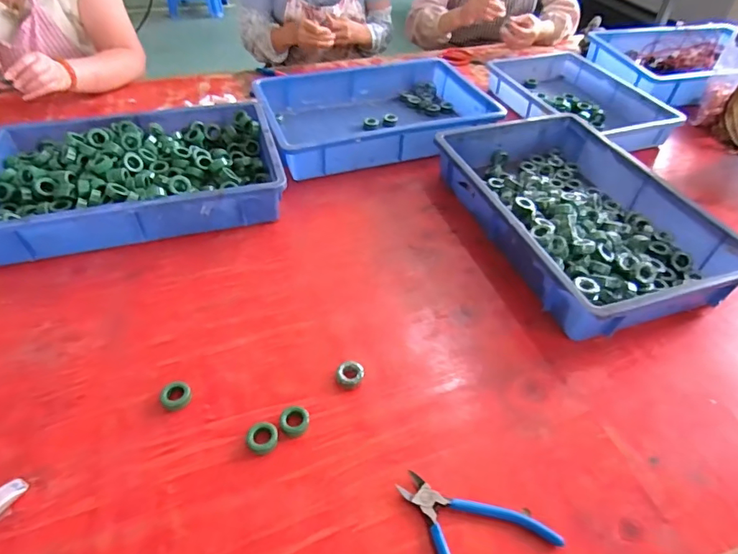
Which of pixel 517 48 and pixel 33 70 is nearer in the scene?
pixel 33 70

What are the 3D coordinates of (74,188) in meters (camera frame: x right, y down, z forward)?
(-0.430, -0.128, 0.676)

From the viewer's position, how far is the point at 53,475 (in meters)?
0.455

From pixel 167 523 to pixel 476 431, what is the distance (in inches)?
12.44

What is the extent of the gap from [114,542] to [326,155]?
0.612m

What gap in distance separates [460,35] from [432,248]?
3.306 feet

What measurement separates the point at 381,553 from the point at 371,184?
58.3 centimetres

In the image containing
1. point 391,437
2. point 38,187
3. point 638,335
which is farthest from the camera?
point 38,187

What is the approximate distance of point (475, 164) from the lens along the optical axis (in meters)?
0.848

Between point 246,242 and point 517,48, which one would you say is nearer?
point 246,242

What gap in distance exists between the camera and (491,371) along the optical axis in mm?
554

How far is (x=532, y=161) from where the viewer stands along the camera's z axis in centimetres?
86.4

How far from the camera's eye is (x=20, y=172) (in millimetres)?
702

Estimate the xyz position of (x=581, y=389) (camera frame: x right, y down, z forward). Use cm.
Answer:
(25.1, 13.3, 54.7)

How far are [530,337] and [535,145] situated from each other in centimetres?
43.8

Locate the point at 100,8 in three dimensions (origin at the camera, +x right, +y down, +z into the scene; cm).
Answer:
(-61.6, -61.6, 106.2)

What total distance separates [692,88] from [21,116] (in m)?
1.451

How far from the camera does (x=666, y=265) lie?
0.679 meters

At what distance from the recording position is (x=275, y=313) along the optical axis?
23.77 inches

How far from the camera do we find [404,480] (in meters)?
0.458

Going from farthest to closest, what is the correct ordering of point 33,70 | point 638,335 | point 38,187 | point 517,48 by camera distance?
point 517,48 → point 33,70 → point 38,187 → point 638,335

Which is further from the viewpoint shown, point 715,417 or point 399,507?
point 715,417

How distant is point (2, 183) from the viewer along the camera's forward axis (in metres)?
0.686
